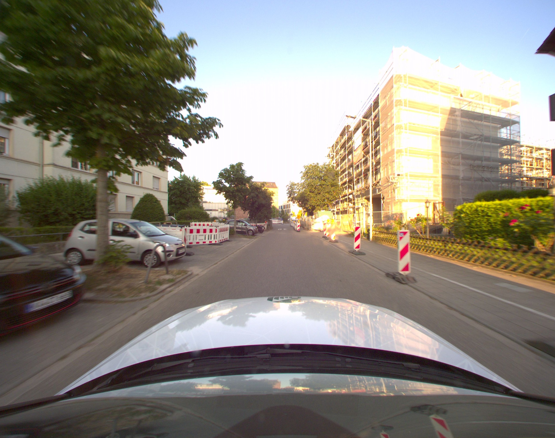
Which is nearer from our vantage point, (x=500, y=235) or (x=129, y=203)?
(x=500, y=235)

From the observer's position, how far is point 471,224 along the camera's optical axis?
33.1ft

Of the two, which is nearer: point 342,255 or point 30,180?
point 342,255

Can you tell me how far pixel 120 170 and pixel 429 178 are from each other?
814 inches

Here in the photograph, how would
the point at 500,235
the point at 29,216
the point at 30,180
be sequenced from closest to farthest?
the point at 500,235, the point at 29,216, the point at 30,180

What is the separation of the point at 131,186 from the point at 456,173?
33.1 m

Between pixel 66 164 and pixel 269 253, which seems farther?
pixel 66 164

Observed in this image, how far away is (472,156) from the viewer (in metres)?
19.3

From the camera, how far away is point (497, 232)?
883 cm

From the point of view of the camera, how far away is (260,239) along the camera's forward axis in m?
17.1

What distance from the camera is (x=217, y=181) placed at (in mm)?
17364

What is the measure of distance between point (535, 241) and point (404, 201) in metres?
12.2

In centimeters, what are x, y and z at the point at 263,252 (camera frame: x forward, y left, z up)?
(993, 85, -165)

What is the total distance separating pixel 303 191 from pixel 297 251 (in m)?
20.9

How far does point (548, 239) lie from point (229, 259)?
1140 centimetres

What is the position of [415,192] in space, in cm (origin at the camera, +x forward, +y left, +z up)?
(1690, -1091, 205)

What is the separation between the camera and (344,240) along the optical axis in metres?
15.7

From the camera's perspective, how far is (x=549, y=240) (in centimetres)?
711

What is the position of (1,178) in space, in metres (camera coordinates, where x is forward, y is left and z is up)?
(12.19, 16.41, 2.26)

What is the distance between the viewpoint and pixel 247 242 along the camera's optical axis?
14828mm

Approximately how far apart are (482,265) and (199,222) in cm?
2487

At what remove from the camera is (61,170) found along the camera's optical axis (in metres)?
14.7

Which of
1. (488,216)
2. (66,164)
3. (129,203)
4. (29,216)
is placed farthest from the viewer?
(129,203)
